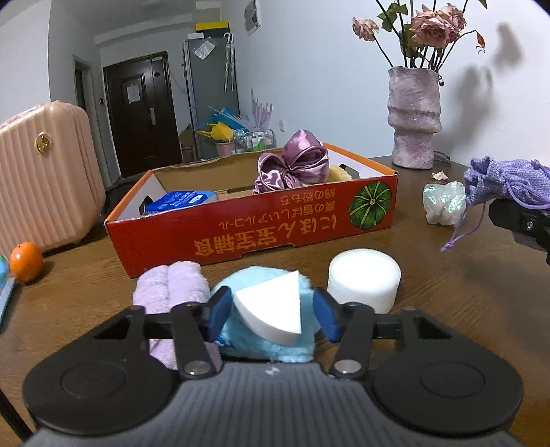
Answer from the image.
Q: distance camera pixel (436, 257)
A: 23.8 cm
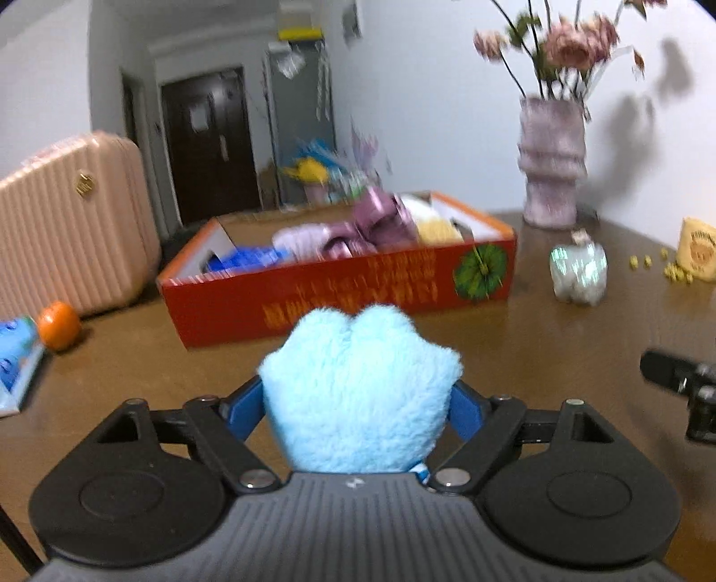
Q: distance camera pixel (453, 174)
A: 120.0 cm
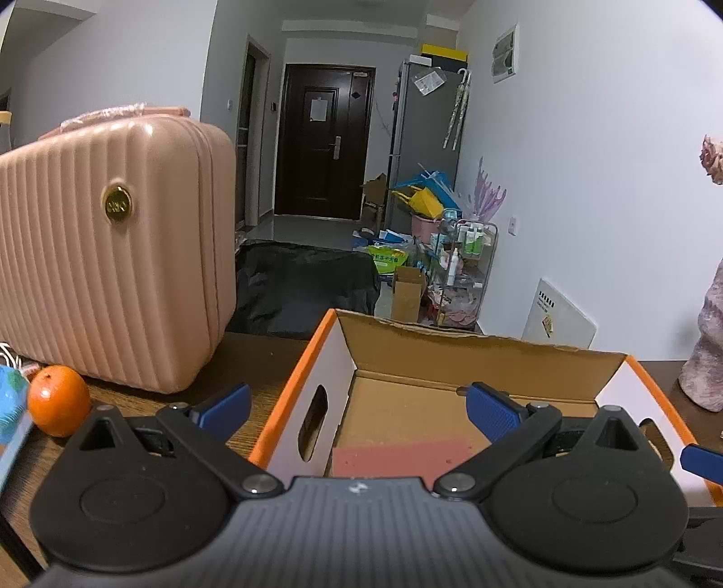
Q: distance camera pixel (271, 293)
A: 106.7 cm
